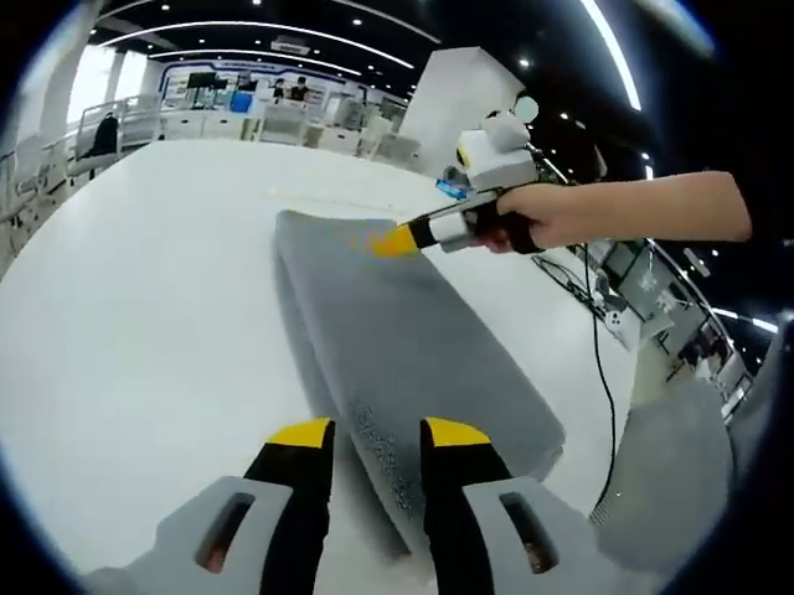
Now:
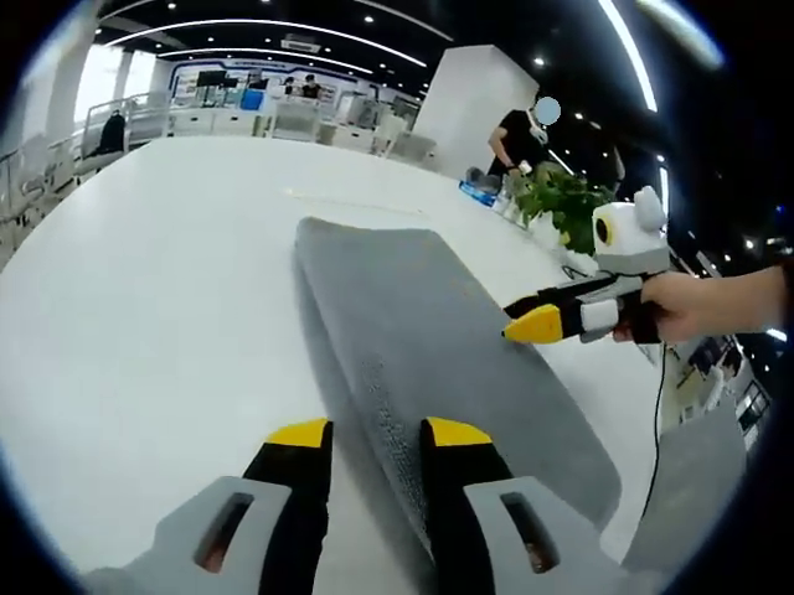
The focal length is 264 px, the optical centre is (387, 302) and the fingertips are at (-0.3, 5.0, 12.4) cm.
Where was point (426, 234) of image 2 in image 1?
[386, 224]
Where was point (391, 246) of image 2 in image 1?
[353, 232]
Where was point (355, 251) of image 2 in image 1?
[327, 241]
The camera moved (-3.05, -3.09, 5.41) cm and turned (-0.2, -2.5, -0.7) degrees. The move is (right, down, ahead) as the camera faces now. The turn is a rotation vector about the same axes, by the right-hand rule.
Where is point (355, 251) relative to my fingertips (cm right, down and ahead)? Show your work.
Match in image 1: (327, 241)
Lens distortion: too large to triangulate
Depth by eye ≈ 22.1 cm
Right of the camera = (x - centre x) * depth / focal length = (355 - 387) * 22.1 / 264 = -2.7 cm
Down from the camera = (y - centre y) * depth / focal length = (251 - 302) * 22.1 / 264 = -4.3 cm
Offset = (right, down, depth) - fingertips = (-2.7, -4.3, 22.1) - (-0.3, 5.0, 12.4) = (-2.4, -9.3, 9.7) cm
Between the fingers? no
